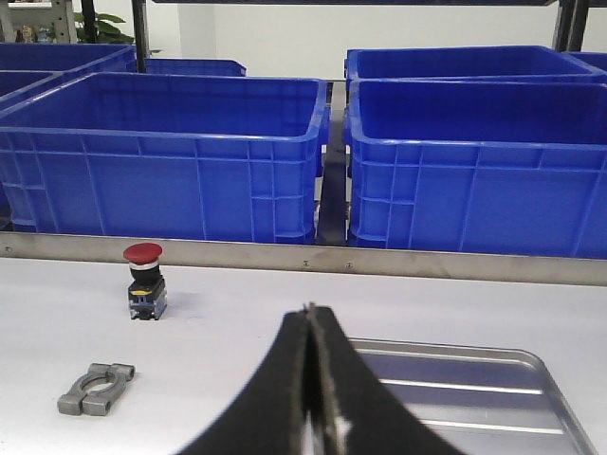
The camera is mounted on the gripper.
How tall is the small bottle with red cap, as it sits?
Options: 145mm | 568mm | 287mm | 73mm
73mm
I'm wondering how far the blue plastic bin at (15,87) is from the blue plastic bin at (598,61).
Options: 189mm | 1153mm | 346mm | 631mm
1153mm
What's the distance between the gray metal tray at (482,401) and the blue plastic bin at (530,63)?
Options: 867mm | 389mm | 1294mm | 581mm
867mm
